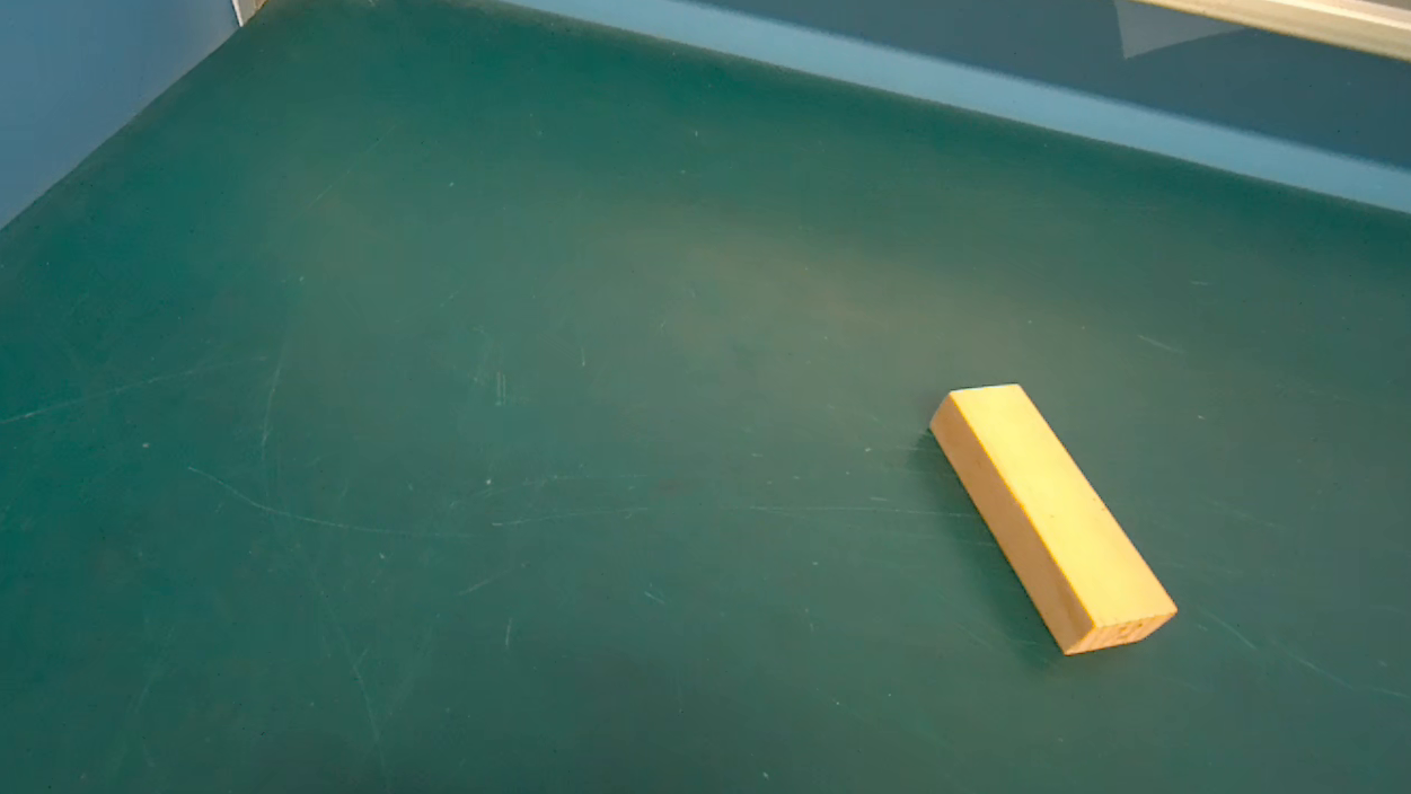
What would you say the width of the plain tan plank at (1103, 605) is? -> about 1.1 inches
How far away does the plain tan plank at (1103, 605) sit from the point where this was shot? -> about 7.4 inches
